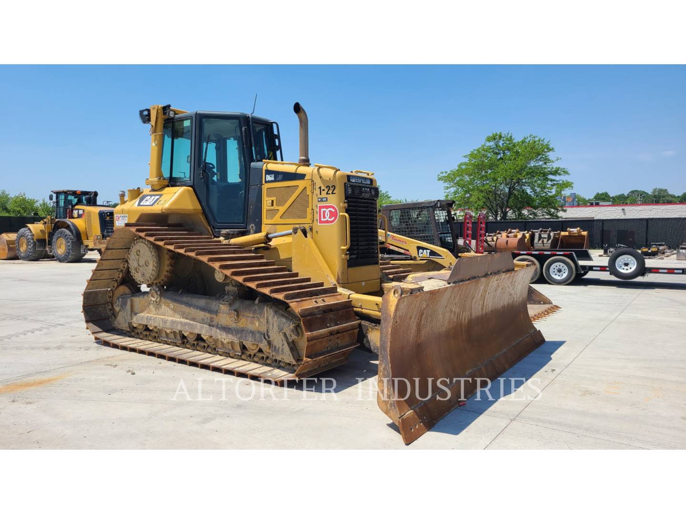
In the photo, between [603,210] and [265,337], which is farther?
[603,210]

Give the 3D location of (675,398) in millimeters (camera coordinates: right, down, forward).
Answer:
(3214, 1371, 4781)

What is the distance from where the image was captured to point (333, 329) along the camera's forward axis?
505 centimetres

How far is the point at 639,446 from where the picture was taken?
3684 mm

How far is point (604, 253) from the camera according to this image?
22.6 metres

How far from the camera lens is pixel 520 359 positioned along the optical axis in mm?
6086

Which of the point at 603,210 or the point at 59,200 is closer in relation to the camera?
the point at 59,200

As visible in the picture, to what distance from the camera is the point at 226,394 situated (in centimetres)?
477

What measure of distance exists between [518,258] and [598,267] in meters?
2.22

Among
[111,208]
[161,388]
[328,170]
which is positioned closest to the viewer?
[161,388]

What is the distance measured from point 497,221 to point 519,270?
73.2 feet

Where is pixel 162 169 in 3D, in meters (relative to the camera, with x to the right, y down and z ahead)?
(-2.62, -1.27, 7.17)

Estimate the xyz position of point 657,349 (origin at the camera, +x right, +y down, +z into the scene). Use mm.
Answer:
(4270, 1259, 6719)

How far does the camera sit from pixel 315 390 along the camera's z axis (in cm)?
489

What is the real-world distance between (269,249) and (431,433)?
3.33m

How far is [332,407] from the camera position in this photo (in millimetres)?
4426

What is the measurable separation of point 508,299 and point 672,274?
529 inches

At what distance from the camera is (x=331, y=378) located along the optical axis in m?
5.32

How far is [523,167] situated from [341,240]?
29.9 metres

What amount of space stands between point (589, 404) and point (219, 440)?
332cm

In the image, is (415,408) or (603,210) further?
(603,210)

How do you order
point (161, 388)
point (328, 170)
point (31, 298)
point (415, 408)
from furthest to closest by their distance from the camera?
point (31, 298) > point (328, 170) > point (161, 388) > point (415, 408)

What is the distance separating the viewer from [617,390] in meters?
5.03
